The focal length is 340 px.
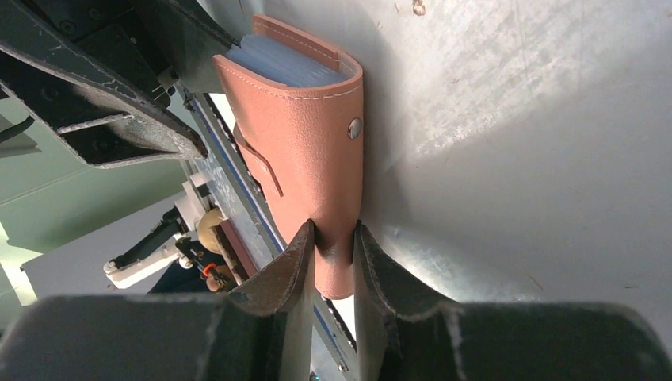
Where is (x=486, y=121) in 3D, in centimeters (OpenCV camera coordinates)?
(3.3, -1.6, 7.7)

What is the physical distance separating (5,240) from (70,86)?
2.19 metres

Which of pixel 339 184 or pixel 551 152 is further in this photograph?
pixel 339 184

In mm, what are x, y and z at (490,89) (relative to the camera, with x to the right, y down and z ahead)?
(32, -22, 72)

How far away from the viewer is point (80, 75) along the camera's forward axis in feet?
0.44

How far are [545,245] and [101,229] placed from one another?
2.36m

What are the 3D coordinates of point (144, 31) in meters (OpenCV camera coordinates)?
(-0.107, -0.087, 0.186)

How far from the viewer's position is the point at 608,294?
0.234ft

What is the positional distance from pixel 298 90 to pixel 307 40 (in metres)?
0.03

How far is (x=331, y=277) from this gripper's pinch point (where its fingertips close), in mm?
22

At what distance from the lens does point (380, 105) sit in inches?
4.22

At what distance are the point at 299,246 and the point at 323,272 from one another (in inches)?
1.75

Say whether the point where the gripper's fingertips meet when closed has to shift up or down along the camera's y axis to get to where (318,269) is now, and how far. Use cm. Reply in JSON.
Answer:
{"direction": "down", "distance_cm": 1.9}

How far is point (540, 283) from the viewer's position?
8.6cm

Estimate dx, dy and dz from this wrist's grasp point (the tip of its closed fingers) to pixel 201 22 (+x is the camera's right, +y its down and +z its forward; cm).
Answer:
(-6.3, -9.6, 1.1)

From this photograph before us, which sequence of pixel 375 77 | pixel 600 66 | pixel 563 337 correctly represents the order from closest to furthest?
1. pixel 563 337
2. pixel 600 66
3. pixel 375 77

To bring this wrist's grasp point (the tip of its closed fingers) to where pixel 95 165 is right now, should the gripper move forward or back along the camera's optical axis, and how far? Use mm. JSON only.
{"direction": "forward", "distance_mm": 26}

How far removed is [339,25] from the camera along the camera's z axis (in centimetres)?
10.5

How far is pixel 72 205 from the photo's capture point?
5.655 feet

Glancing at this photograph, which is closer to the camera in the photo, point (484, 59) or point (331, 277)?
point (484, 59)

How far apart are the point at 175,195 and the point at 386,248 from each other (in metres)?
2.15

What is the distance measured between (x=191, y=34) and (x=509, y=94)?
0.507 ft

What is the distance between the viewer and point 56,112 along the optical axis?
159mm

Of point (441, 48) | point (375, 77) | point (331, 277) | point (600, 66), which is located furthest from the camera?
point (331, 277)

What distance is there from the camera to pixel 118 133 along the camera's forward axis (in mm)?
173

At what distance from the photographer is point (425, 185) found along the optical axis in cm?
10.7

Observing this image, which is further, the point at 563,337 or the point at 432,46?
the point at 432,46
